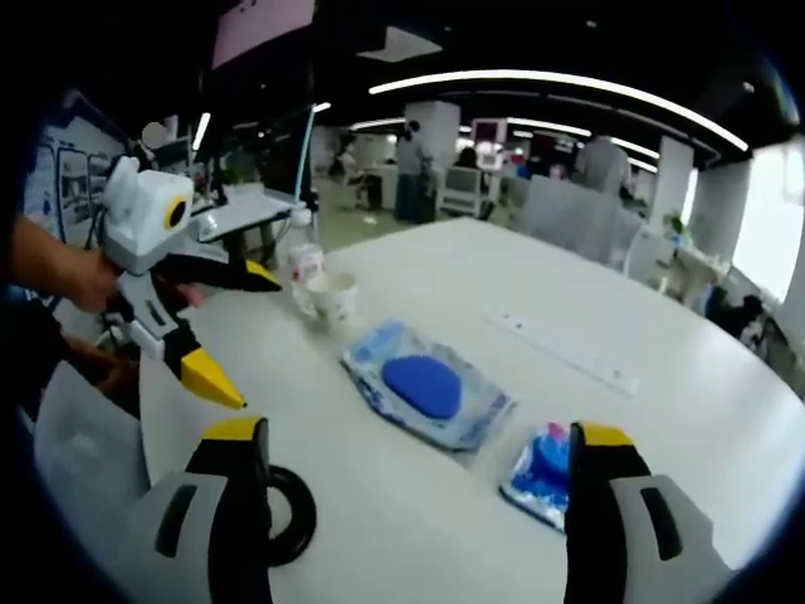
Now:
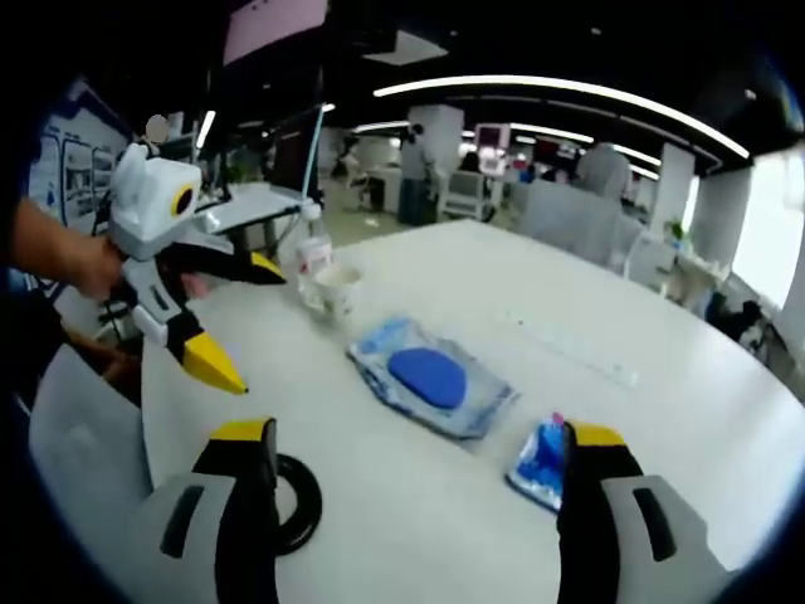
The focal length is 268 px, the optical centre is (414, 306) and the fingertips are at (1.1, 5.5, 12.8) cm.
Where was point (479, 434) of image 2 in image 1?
[473, 446]
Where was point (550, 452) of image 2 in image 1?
[545, 463]
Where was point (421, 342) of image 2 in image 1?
[417, 349]
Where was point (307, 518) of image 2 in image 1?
[302, 531]
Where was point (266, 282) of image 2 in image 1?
[260, 289]
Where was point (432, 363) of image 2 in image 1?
[427, 370]
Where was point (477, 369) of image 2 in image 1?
[473, 376]
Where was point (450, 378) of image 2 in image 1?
[446, 386]
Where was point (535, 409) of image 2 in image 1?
[531, 419]
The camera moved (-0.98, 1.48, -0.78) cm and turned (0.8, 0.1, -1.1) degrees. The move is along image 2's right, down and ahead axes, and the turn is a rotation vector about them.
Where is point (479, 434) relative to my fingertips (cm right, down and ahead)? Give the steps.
Match in image 1: (473, 446)
Lens distortion: too large to triangulate
Estimated depth ≈ 23.4 cm
Right of the camera ≈ 6.4 cm
Down from the camera ≈ 12.5 cm
From the fingertips = (right, down, depth) - fingertips = (6.4, 12.5, 23.4) - (1.1, 5.5, 12.8) = (5.3, 7.0, 10.6) cm
If I closed now, would that point be between the fingertips? no
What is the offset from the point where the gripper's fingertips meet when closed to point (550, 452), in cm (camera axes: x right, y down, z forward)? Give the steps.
Match in image 1: (545, 463)
Lens distortion: too large to triangulate
Estimated depth ≈ 21.0 cm
Right of the camera ≈ 13.4 cm
Down from the camera ≈ 14.4 cm
From the fingertips = (right, down, depth) - fingertips = (13.4, 14.4, 21.0) - (1.1, 5.5, 12.8) = (12.3, 8.9, 8.2) cm
If I closed now, would that point be between the fingertips? no
